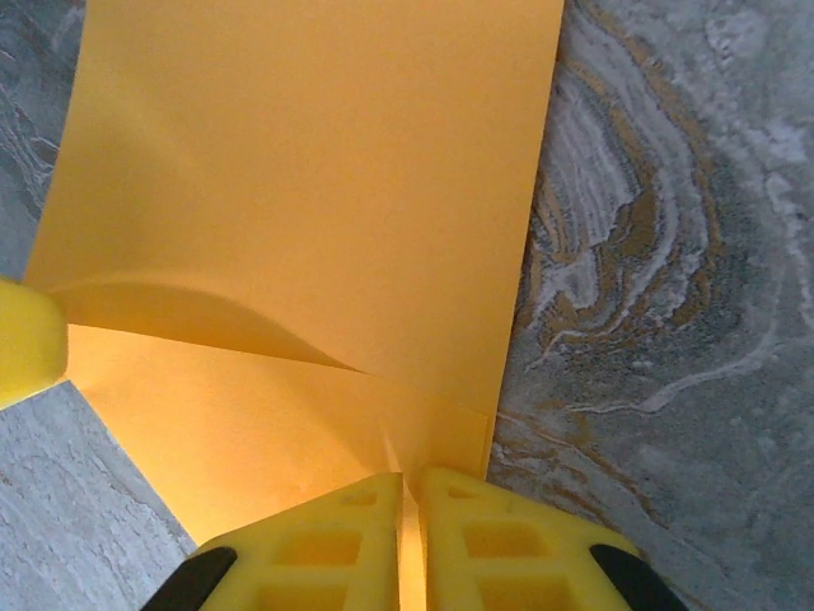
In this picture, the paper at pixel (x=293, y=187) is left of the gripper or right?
Left
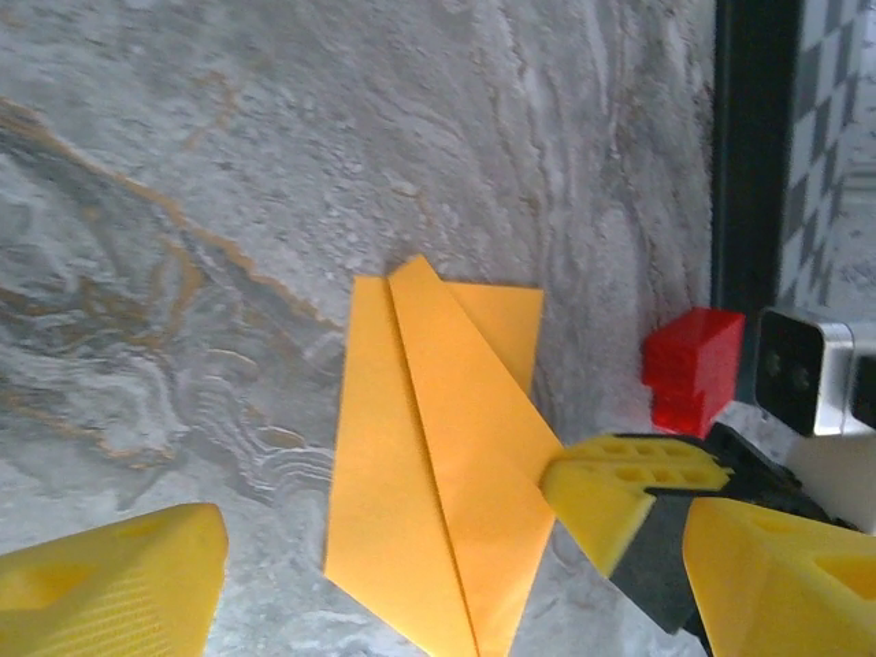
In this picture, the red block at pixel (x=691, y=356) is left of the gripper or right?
Right
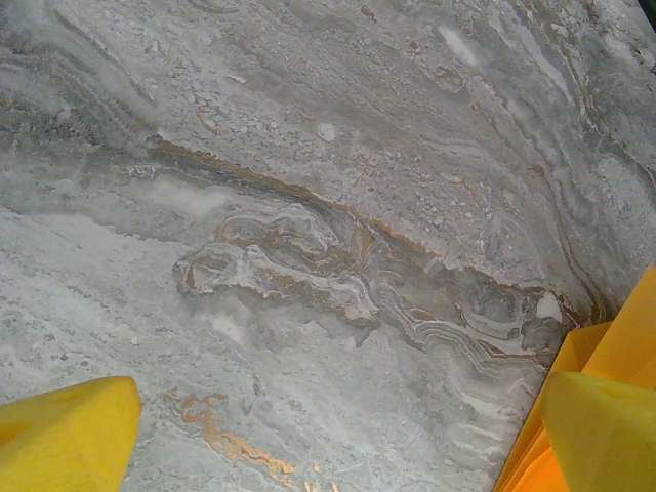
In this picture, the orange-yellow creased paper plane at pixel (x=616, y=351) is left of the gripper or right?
Right
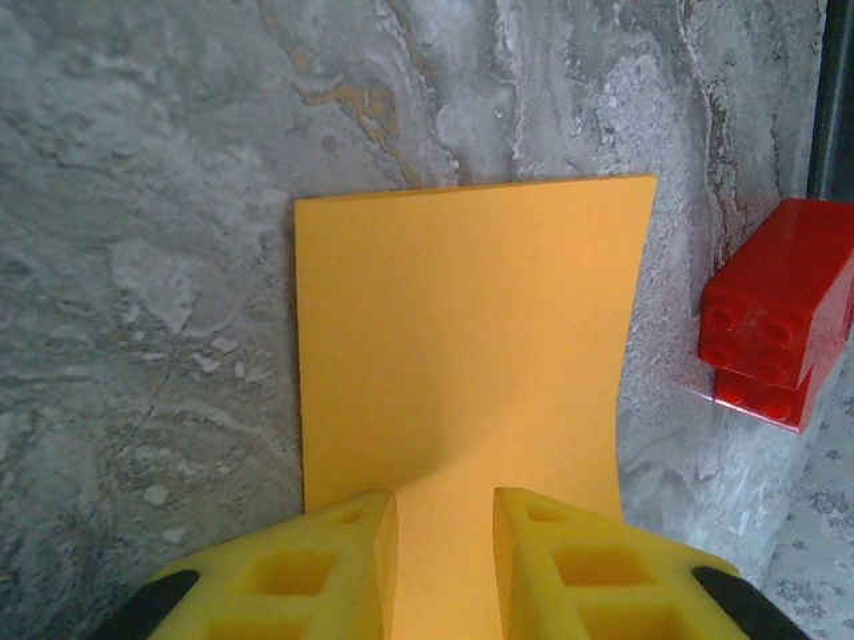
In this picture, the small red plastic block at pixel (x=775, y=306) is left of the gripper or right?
Right
